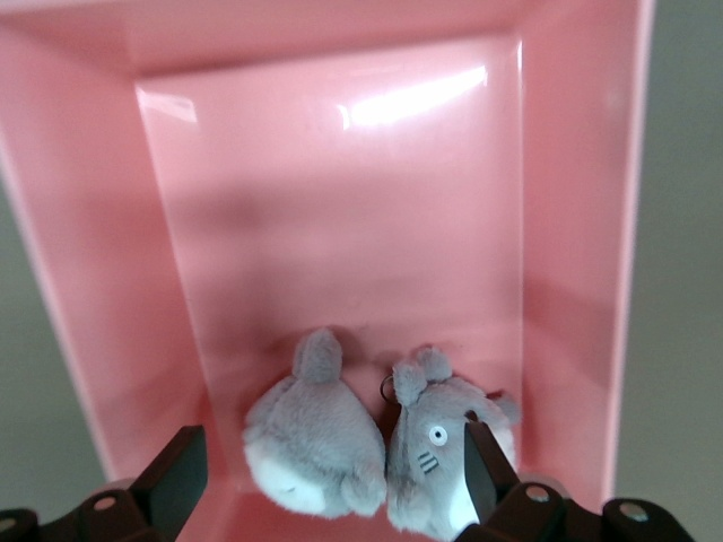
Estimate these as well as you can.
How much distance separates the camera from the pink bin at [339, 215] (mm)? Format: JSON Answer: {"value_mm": 265}
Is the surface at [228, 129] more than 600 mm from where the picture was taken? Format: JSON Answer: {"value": false}
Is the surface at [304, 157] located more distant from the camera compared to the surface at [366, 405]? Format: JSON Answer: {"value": false}
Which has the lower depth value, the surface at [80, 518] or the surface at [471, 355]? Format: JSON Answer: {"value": "surface at [80, 518]"}
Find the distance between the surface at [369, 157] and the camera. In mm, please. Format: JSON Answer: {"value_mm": 254}
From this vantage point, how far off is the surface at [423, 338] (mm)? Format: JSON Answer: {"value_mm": 289}
